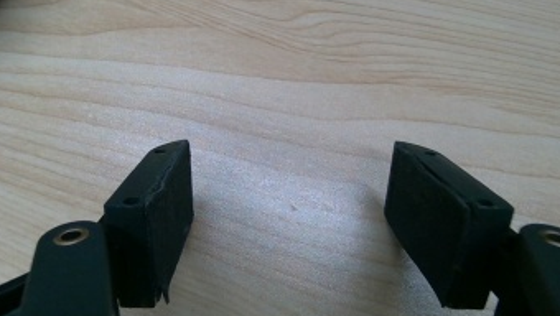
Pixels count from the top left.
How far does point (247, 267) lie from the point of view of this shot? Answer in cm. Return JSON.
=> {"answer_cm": 9.8}
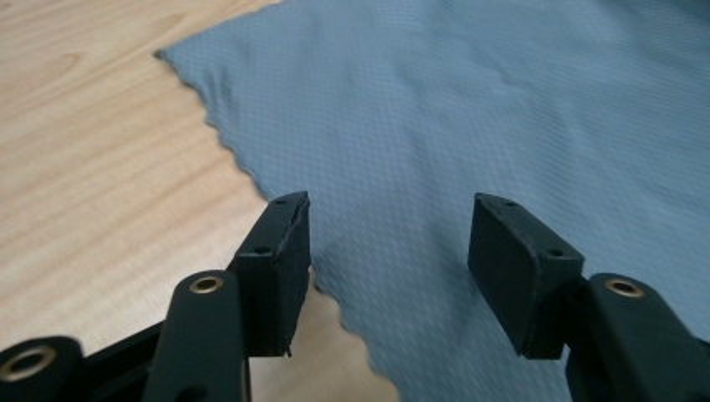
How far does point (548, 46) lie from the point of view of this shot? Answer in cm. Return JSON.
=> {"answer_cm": 16.2}
